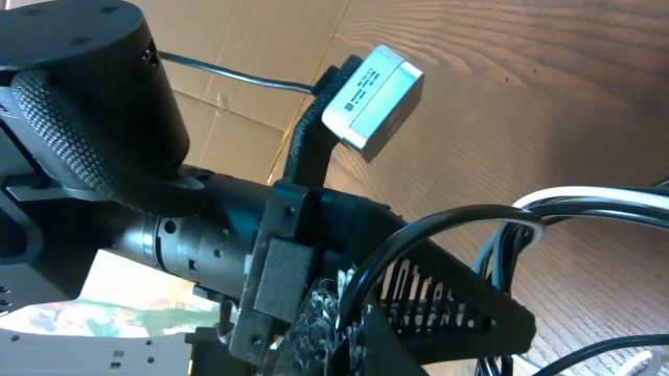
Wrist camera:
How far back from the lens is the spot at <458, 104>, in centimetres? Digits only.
35.4

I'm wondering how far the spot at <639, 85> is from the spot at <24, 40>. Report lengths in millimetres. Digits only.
315

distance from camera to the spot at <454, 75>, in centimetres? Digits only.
37.2

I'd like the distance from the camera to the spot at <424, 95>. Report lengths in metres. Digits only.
0.407

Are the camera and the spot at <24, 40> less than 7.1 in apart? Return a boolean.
True

